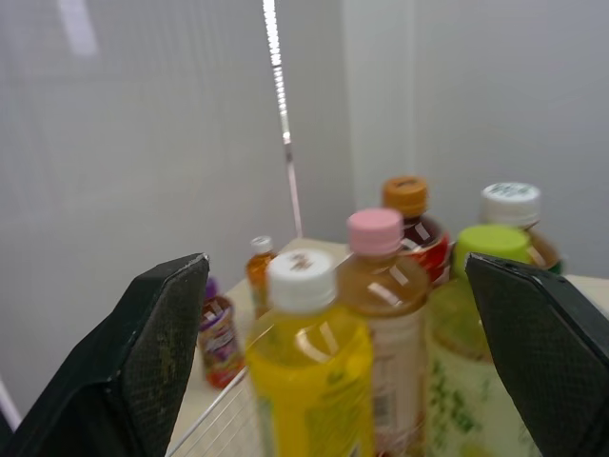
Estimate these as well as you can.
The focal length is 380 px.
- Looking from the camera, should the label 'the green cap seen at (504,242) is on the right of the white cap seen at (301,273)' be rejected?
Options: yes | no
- no
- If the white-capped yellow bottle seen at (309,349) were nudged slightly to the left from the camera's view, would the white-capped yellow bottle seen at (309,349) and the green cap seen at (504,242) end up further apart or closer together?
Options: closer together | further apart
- further apart
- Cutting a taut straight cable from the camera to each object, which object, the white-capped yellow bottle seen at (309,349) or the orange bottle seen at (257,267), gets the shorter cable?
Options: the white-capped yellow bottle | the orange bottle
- the white-capped yellow bottle
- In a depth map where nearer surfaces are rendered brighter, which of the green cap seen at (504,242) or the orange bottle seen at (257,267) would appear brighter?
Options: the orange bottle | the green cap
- the green cap
